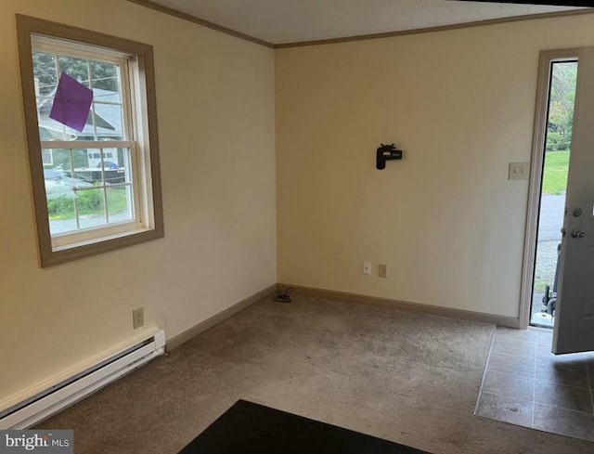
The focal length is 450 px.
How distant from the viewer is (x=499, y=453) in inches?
84.7

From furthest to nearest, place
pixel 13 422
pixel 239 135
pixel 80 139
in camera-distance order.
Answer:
1. pixel 239 135
2. pixel 80 139
3. pixel 13 422

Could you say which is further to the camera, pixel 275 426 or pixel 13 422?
pixel 13 422

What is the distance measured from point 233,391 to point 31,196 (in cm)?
156

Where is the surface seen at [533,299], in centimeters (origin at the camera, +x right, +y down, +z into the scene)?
(210, 64, 398)

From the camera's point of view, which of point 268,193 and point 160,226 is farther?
point 268,193

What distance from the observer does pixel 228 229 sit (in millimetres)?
3830

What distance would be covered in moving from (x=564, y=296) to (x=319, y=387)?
69.3 inches

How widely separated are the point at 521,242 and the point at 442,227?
2.00 feet

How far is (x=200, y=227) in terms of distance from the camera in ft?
11.5

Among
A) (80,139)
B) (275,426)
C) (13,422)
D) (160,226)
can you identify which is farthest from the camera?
(160,226)

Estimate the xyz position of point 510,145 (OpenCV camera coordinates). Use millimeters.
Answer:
(1653, -634, 3482)

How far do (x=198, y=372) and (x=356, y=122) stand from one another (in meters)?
2.46

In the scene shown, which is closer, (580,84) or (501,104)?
(580,84)

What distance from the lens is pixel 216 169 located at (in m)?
3.61

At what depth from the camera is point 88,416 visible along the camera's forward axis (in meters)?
2.45

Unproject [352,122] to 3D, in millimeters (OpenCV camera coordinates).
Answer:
(494, -938, 4012)

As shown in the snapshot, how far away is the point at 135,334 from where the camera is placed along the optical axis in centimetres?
297

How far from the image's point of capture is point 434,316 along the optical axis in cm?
390

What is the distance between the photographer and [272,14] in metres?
3.16

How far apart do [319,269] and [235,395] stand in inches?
74.6

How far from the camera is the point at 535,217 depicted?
11.4 feet

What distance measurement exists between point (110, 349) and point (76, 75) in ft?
5.40
